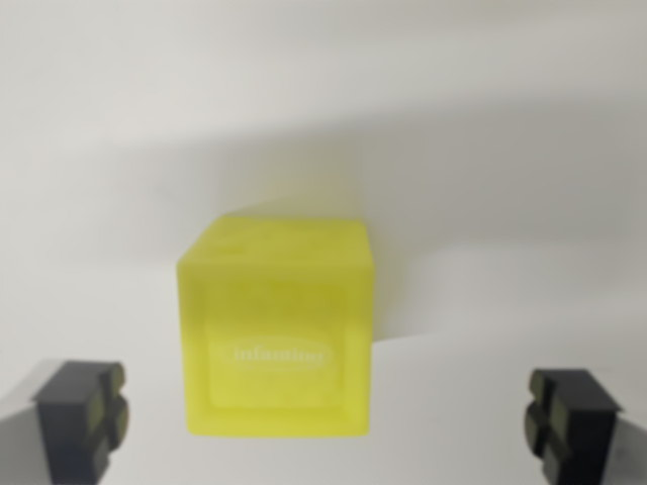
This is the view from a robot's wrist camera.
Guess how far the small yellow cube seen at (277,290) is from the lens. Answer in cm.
Somewhere near 14.9 centimetres.
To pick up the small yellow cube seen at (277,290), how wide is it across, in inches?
I'd estimate 2.2 inches.
